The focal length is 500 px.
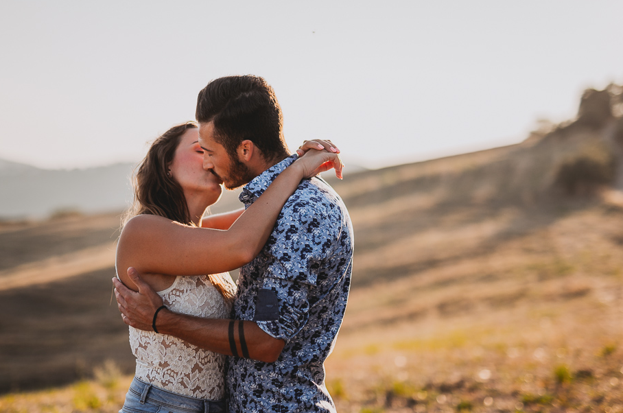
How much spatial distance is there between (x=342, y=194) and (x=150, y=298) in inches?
1702

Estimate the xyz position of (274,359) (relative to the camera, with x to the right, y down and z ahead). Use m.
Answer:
(-0.15, 0.62, 2.00)

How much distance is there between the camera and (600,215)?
92.7 ft

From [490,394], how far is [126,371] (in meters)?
10.5

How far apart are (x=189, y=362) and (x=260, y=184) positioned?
0.92 metres

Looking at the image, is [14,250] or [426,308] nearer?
[426,308]

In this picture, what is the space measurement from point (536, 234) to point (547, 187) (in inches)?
452

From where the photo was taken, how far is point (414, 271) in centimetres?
2287

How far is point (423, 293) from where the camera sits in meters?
19.4

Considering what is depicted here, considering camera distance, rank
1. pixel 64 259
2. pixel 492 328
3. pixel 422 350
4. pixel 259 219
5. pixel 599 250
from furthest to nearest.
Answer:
1. pixel 64 259
2. pixel 599 250
3. pixel 492 328
4. pixel 422 350
5. pixel 259 219

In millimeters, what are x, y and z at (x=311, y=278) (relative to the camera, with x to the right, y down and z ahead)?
(-3, 290, 1986)

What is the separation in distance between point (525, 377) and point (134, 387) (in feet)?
21.0

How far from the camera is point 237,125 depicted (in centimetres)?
216

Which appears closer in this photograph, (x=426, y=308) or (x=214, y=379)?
(x=214, y=379)

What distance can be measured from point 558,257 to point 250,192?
21.7 meters

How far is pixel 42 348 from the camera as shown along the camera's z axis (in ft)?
55.7

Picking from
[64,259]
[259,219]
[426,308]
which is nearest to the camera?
[259,219]

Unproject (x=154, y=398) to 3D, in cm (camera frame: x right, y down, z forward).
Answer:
(-74, 89, 227)

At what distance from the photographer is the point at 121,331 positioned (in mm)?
18978

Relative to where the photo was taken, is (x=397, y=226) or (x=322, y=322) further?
(x=397, y=226)

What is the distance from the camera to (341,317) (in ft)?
7.48

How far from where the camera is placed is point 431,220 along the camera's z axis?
32.4 meters

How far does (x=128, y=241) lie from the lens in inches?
89.0
